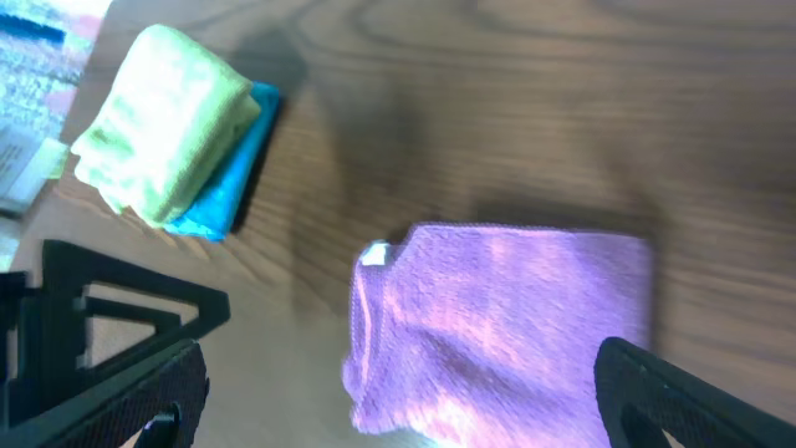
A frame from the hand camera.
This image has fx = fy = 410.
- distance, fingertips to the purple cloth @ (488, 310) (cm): 11.3
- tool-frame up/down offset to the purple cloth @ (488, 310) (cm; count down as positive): 5.0
